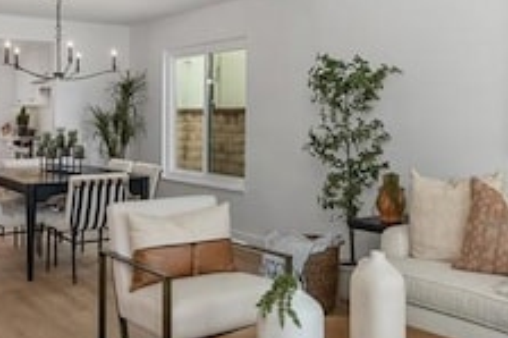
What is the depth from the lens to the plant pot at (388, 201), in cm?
445.3
